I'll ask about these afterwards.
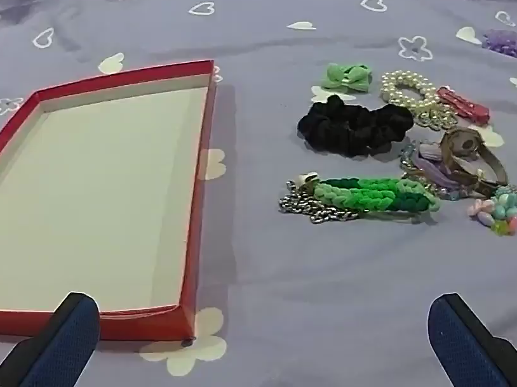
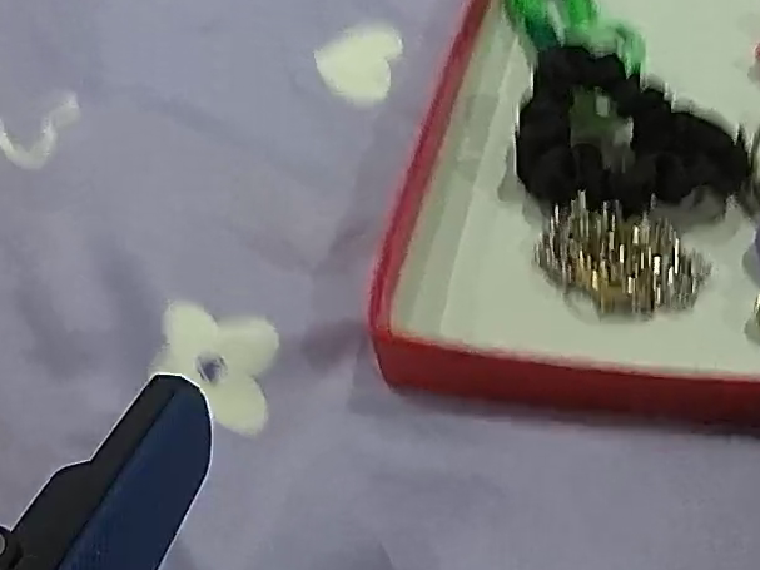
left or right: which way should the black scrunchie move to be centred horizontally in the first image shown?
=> left
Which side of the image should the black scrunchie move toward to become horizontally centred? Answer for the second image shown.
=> left
